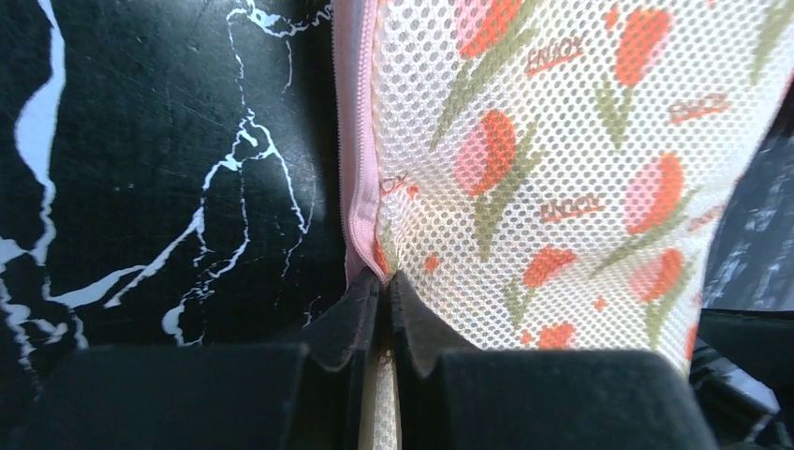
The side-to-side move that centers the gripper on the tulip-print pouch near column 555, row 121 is 0.057 metres to the right.
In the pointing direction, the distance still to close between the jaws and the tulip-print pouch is 0.030 metres.
